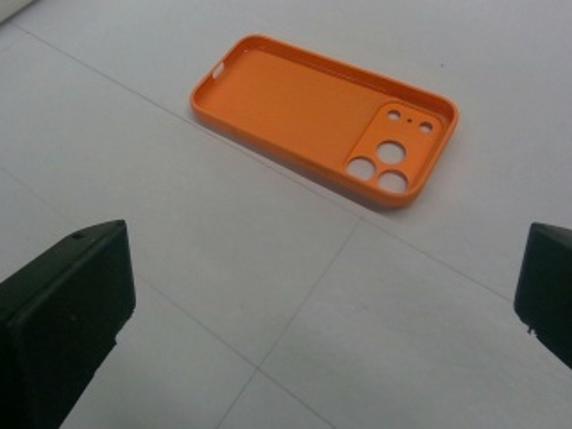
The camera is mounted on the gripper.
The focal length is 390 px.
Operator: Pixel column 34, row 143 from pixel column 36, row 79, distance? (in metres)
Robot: 0.061 m
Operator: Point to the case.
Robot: column 324, row 117
